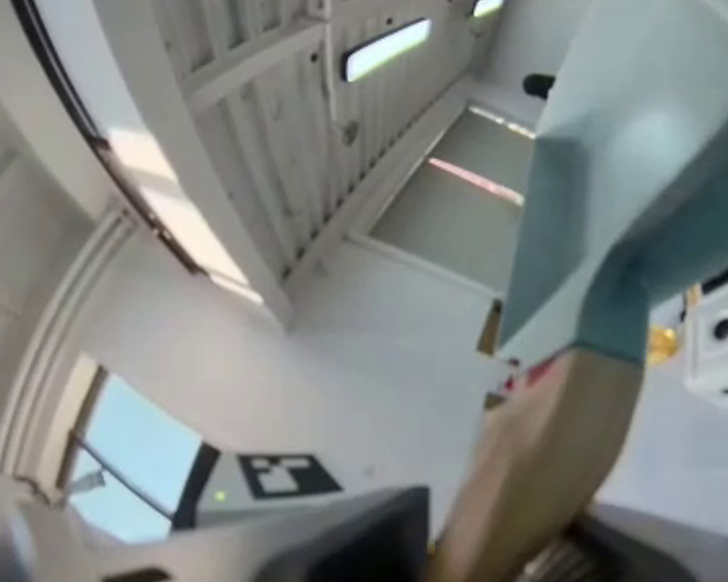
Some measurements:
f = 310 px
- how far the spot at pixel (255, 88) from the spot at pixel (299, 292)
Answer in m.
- 1.86 meters
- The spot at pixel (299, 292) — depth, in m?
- 3.23 meters
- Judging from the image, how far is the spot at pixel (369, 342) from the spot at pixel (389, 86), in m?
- 2.75 meters
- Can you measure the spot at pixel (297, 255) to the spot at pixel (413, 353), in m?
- 1.53 meters
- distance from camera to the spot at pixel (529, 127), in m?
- 4.43 meters
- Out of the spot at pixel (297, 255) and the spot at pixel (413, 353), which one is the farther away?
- the spot at pixel (297, 255)
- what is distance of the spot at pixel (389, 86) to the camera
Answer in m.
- 3.20 meters
